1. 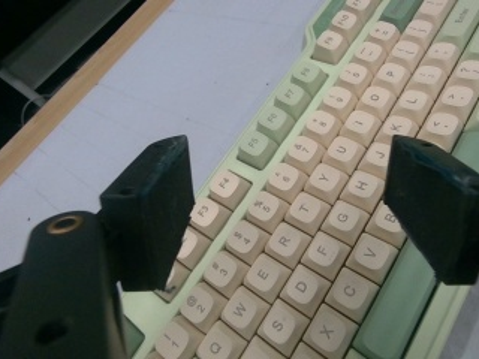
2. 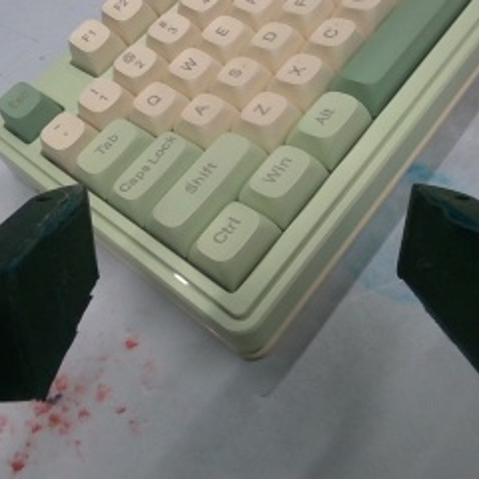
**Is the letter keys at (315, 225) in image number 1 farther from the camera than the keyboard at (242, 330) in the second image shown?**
yes

